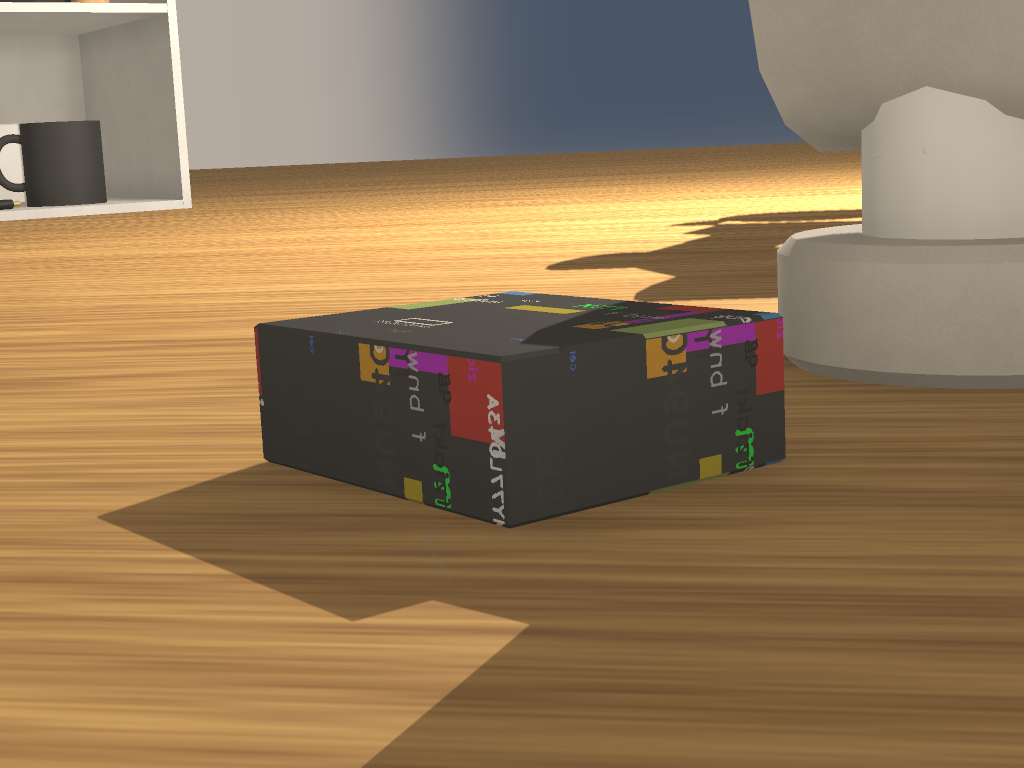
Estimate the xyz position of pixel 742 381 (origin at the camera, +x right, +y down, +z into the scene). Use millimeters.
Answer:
(44, 0, 294)

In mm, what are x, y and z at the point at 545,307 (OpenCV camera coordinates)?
(7, -16, 327)

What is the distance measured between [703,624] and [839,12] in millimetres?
231

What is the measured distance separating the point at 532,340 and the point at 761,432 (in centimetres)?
5.3

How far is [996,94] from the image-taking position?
1.237 feet

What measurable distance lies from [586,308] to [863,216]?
0.422 ft

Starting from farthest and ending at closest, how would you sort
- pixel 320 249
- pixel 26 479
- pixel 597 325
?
pixel 320 249, pixel 26 479, pixel 597 325

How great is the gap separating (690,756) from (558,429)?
4.23 inches

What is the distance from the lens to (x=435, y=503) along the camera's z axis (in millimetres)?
278

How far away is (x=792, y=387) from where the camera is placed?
389 mm

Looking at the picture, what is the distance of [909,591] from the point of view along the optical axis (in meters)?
0.217

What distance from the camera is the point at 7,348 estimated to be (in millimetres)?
544

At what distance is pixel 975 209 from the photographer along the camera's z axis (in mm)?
386

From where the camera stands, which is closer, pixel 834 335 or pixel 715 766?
pixel 715 766

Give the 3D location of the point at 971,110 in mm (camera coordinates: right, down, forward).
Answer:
(115, -68, 382)

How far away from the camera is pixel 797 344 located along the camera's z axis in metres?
0.408

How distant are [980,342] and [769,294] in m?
0.234

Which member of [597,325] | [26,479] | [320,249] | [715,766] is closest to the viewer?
[715,766]

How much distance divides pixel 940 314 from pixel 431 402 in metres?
0.154

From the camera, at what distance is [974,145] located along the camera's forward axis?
383 millimetres

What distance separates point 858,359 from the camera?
38.6 centimetres

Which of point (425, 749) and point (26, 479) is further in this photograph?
point (26, 479)
